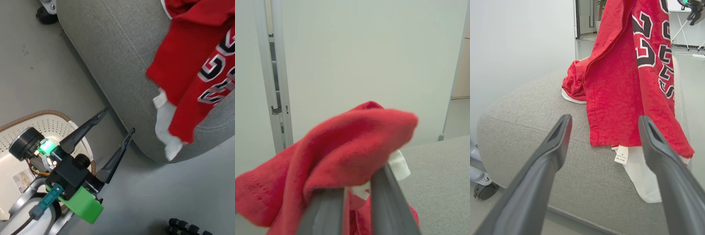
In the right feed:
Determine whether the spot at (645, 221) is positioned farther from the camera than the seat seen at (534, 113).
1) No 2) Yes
1)
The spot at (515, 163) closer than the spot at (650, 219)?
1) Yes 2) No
2)
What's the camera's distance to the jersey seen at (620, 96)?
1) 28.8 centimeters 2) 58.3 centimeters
1)
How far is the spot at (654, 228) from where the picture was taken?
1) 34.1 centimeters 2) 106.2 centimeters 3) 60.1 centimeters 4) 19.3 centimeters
1)
